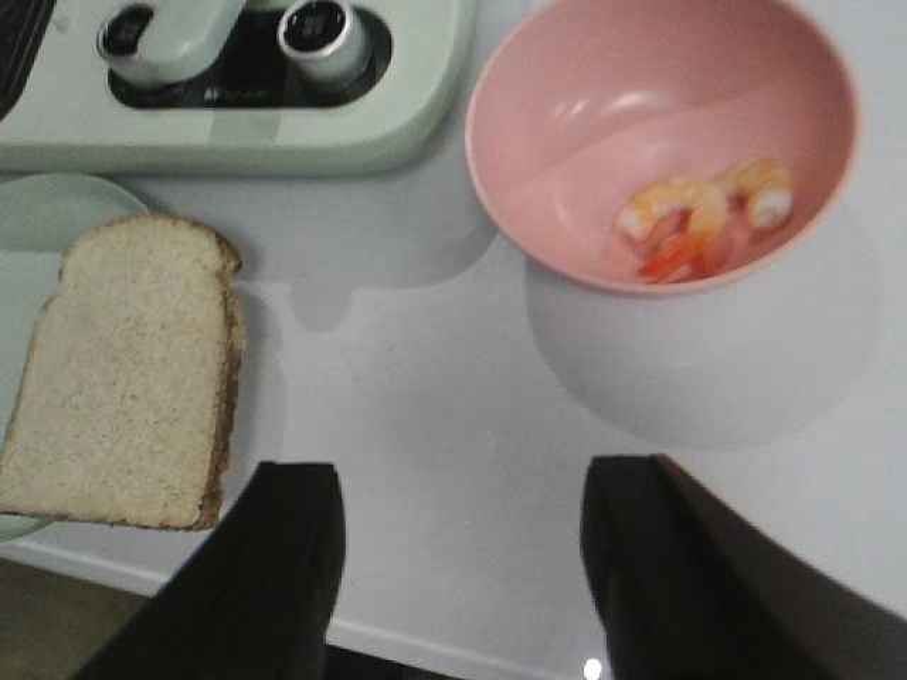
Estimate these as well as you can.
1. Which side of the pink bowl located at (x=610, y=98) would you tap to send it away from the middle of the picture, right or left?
left
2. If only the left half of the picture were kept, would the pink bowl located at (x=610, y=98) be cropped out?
yes
